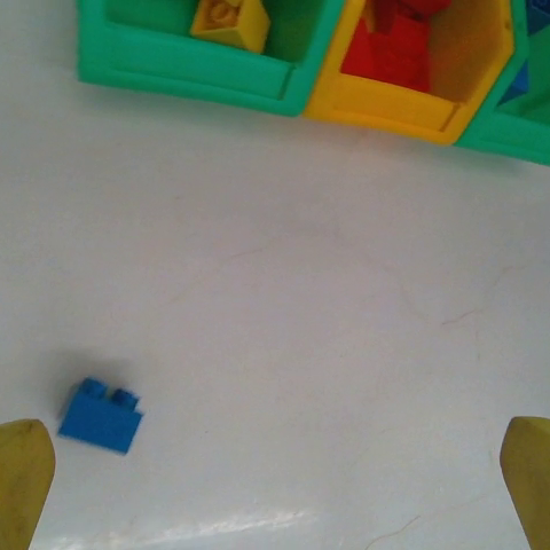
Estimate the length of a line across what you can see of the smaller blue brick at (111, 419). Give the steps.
Actual size ≈ 3.1 cm
Opposite edges: (69, 404), (137, 429)
Size in pixels = √((137 − 69)² + (429 − 404)²) = 72 px
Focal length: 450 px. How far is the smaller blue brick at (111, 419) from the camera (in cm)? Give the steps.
Distance from the camera = focal length × actual size ÷ size in pixels = 450 × 3.1 ÷ 72 = 19.4 cm
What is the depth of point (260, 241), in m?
0.273
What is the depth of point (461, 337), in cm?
33.6
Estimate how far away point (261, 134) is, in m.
0.281
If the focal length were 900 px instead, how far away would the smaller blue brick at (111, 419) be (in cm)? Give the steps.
Distance from the camera = focal length × actual size ÷ size in pixels = 900 × 3.1 ÷ 72 = 38.8 cm
